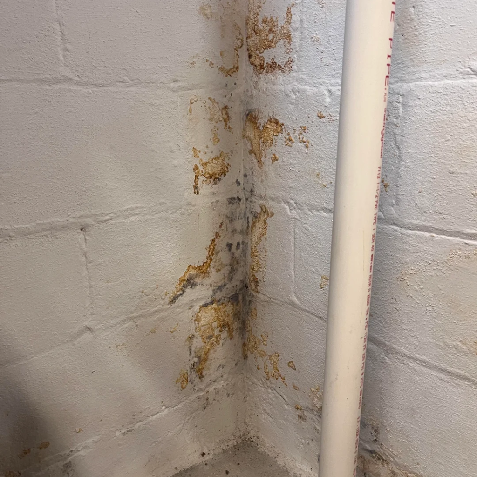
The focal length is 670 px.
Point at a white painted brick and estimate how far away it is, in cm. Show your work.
Pixel: (161, 261)
Edges: (90, 282), (241, 235)
Size in the image = √((241 - 90)² + (282 - 235)²) = 158 px
Real size ≈ 31.0 cm
Distance = focal length · real size / size in the image = 670 · 31.0 / 158 = 131.5 cm
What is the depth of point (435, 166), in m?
1.105
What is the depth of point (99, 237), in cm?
123.0
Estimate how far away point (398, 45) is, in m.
1.109
